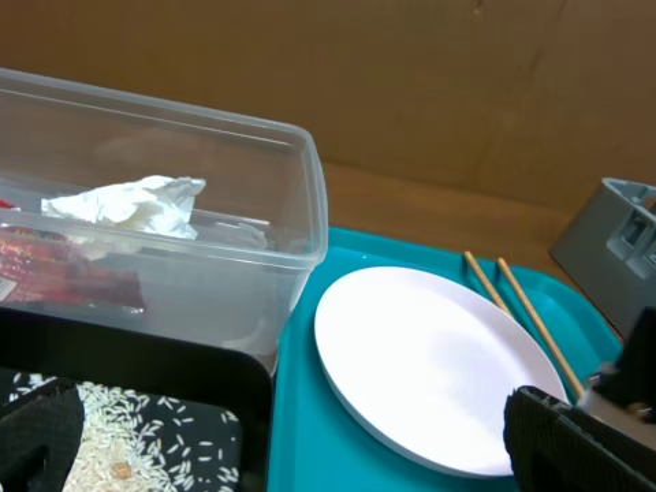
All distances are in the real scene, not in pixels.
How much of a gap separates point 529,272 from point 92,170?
0.438m

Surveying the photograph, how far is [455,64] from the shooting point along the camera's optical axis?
563mm

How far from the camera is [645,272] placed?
452 millimetres

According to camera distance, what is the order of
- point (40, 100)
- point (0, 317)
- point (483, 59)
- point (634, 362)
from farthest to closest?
1. point (483, 59)
2. point (40, 100)
3. point (0, 317)
4. point (634, 362)

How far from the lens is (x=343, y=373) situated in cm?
30.3

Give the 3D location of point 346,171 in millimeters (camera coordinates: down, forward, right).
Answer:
(-102, 611, 24)

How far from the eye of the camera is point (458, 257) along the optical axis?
459 mm

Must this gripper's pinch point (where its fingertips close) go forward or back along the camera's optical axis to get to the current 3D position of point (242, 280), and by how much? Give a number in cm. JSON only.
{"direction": "forward", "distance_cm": 15.1}

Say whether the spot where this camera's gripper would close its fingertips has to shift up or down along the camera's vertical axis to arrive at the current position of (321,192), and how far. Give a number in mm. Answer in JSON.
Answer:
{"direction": "up", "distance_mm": 70}

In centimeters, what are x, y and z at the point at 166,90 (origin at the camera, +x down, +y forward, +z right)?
(-19.9, 55.6, -20.8)

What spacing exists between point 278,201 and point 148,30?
0.297 metres

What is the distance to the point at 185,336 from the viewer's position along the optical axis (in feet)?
0.923

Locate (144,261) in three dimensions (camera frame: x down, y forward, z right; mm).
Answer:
(8, 232, -99)

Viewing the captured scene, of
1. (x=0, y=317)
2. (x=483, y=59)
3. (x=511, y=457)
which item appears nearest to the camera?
(x=511, y=457)

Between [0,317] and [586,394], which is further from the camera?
[0,317]

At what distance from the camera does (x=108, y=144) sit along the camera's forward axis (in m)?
0.371

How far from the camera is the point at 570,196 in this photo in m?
0.684

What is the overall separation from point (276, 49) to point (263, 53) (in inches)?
0.69

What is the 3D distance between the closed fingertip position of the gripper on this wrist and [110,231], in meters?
0.166

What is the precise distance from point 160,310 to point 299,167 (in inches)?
6.13

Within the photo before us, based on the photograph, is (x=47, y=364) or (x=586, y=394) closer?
(x=586, y=394)

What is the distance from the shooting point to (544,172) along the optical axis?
65.8 centimetres

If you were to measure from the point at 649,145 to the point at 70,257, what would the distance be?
733 millimetres

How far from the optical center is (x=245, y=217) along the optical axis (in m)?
0.421

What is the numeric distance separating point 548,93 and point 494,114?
0.231 ft

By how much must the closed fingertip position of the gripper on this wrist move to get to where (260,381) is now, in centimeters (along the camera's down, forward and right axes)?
(4.3, 15.4, -3.1)
